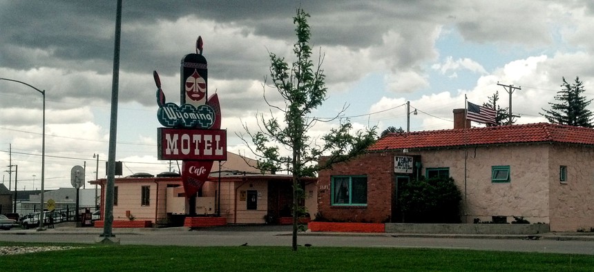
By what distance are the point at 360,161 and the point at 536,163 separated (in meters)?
8.30

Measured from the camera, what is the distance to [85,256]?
1872 cm

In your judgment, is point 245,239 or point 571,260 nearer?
point 571,260

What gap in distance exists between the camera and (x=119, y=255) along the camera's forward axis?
19.1m

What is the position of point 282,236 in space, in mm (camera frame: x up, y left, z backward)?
(-4407, 651, -35281)

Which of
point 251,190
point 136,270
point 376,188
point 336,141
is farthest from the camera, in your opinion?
point 251,190

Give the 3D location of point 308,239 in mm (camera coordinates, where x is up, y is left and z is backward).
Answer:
(-4021, -441, -31125)

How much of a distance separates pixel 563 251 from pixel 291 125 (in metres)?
7.76

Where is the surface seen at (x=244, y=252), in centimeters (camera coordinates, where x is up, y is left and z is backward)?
(-278, 124, -1919)

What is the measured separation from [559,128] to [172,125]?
64.0 ft

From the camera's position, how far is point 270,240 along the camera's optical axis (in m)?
30.2

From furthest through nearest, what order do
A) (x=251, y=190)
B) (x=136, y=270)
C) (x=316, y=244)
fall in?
(x=251, y=190) > (x=316, y=244) > (x=136, y=270)

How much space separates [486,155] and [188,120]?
16.0 m

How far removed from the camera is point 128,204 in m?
51.5

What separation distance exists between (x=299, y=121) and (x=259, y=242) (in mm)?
10839

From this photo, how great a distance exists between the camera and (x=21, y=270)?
51.2 feet

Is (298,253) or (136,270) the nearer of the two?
(136,270)

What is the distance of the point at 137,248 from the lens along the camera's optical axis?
72.3 ft

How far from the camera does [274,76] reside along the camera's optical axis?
18594mm

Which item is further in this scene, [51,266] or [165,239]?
[165,239]

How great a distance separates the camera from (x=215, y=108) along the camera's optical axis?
4475cm

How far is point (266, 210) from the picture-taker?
168ft

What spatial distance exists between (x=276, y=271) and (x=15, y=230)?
4307 cm
